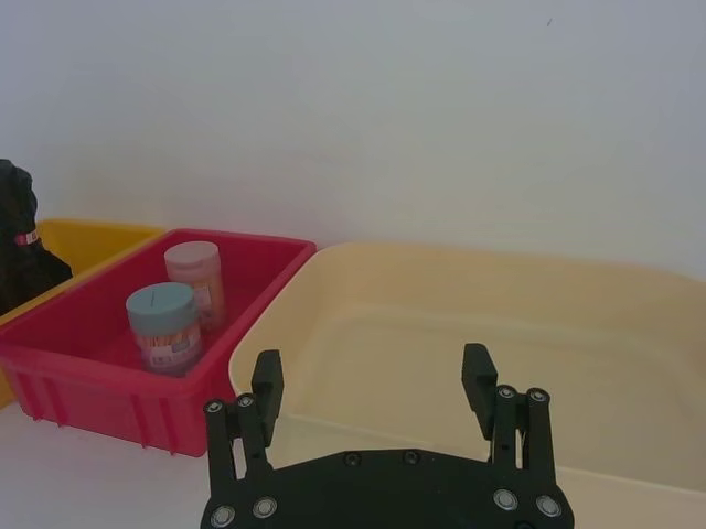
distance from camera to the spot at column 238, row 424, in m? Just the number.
0.141
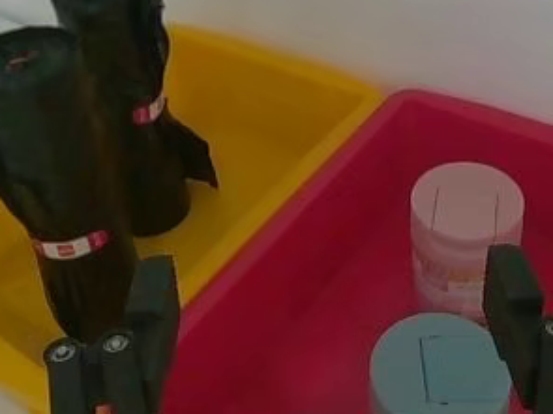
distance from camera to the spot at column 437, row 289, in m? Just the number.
0.340
